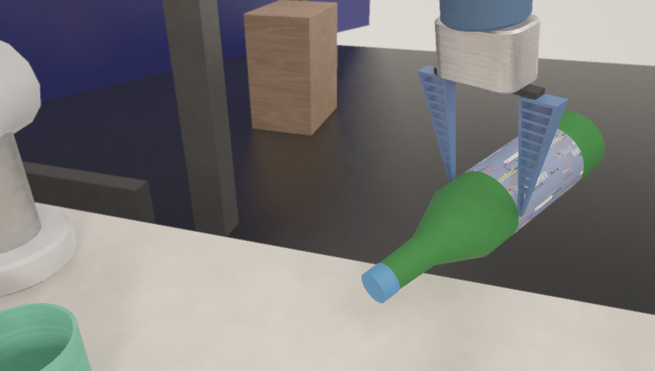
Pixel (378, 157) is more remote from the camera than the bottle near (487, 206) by 1.98 metres.
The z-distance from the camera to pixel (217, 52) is 1.59 metres.
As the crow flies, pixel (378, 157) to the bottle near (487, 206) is 1.99 metres.
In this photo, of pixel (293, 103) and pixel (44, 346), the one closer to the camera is pixel (44, 346).
